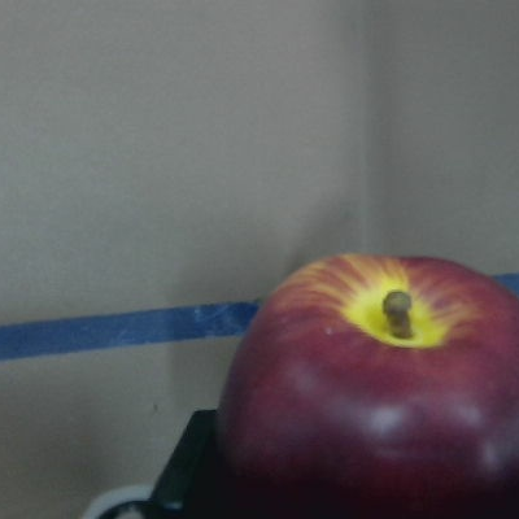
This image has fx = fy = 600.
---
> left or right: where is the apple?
right
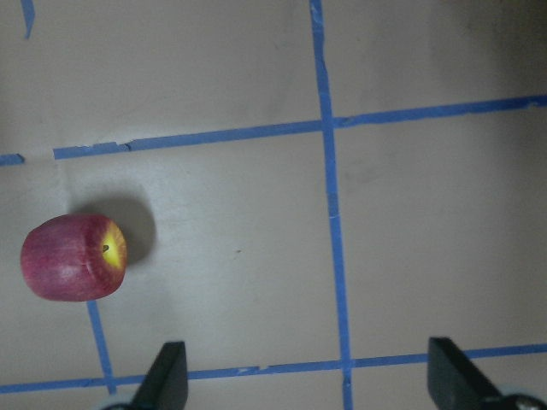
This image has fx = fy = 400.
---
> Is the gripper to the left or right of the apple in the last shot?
right
